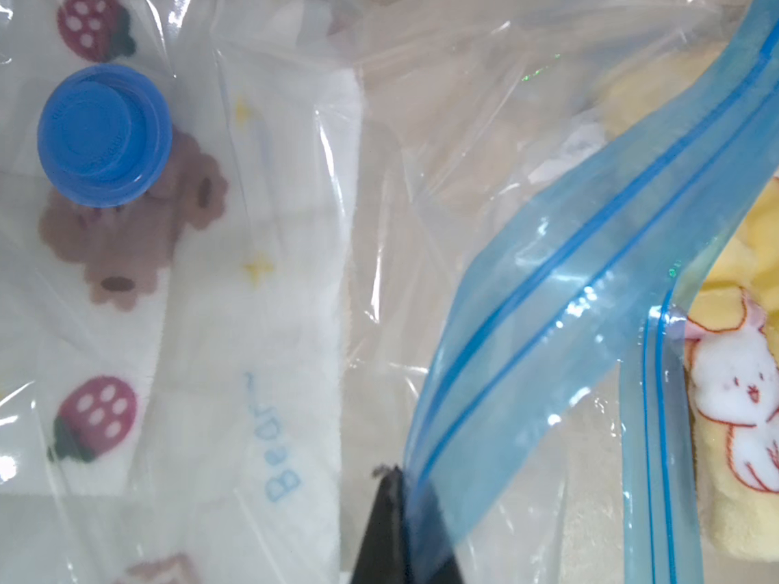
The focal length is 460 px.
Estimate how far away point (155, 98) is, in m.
0.20
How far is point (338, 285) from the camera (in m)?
0.23
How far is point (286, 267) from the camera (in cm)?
22.9
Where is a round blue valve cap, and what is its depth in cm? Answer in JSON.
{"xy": [103, 129], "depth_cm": 19.0}
